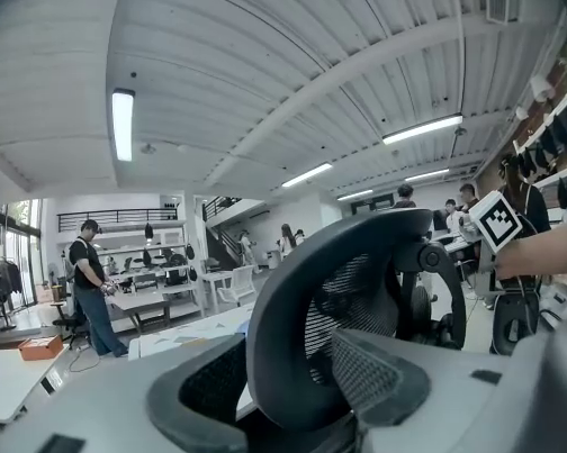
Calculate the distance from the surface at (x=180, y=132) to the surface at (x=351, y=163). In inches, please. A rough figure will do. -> Estimated: 136 inches.
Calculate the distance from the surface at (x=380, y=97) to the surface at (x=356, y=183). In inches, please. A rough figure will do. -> Estimated: 129 inches.
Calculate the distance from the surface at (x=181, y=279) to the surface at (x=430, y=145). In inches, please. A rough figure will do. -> Estimated: 244 inches.
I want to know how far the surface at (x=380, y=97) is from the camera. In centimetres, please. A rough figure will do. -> That's 180 centimetres.
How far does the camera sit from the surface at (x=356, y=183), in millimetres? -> Around 4915 millimetres.
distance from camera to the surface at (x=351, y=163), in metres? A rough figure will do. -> Roughly 3.73 metres from the viewpoint.
